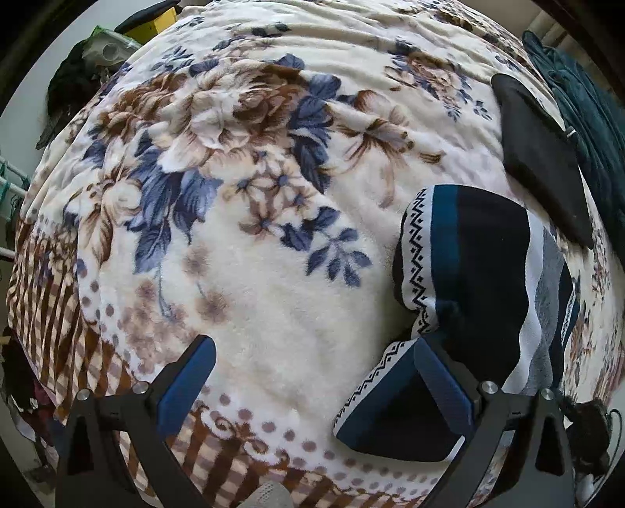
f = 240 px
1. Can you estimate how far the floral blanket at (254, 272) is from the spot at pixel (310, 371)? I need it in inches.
3.4
